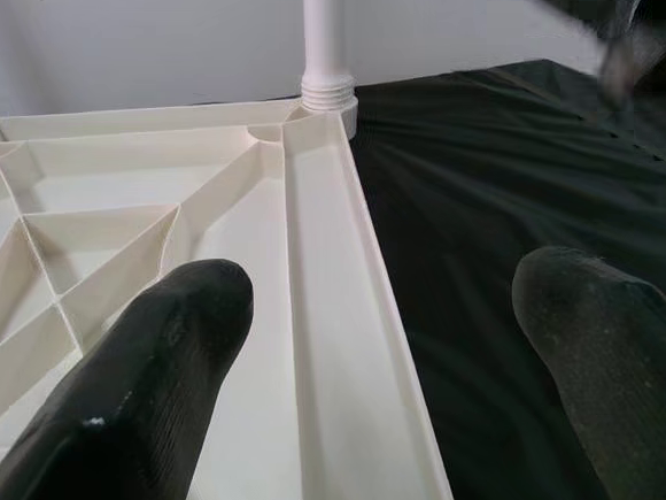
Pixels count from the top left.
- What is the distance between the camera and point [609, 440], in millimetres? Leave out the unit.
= 72
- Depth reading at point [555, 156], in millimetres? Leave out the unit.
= 486
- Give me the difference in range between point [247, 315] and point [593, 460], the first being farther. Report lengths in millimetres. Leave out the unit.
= 22
